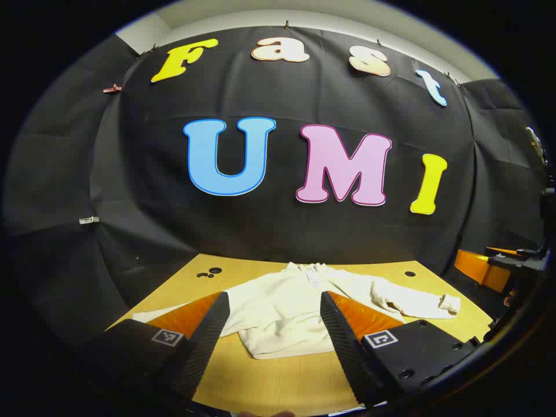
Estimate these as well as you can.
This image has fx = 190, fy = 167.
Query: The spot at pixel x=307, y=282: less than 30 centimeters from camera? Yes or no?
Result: no
